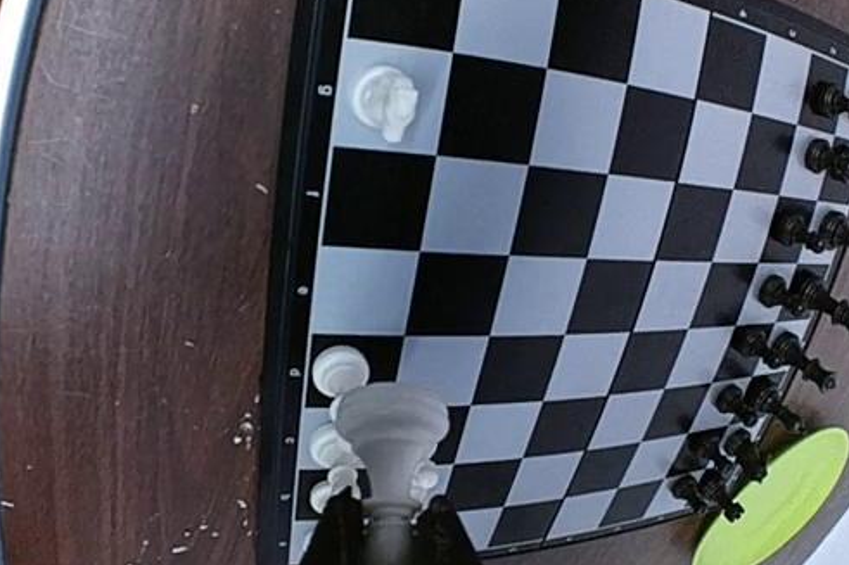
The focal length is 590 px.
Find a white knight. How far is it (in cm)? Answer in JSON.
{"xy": [386, 101], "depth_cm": 16.3}
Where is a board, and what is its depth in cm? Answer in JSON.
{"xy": [581, 211], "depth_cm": 19.4}
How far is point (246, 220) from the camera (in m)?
0.189
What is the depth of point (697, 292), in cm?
21.9
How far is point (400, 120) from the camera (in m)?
0.168
